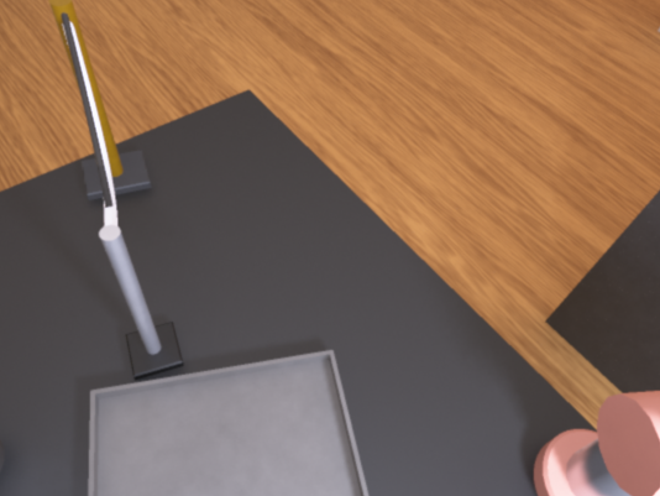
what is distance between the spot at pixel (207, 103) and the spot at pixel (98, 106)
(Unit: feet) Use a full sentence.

The real-world distance between the spot at pixel (207, 103) and the spot at pixel (98, 106) is approximately 5 ft.

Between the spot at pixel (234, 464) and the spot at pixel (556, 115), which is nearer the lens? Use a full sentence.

Of the spot at pixel (556, 115) and the spot at pixel (234, 464), the camera is closer to the spot at pixel (234, 464).

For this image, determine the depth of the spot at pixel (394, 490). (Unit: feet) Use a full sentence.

The z-distance from the camera to the spot at pixel (394, 490) is 2 ft.

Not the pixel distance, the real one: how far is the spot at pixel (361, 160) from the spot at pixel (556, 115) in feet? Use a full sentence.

The direct distance between the spot at pixel (361, 160) and the spot at pixel (556, 115) works out to 3 ft.

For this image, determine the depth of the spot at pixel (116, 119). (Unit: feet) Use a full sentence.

From the viewpoint of this photo, the spot at pixel (116, 119) is 7 ft away.

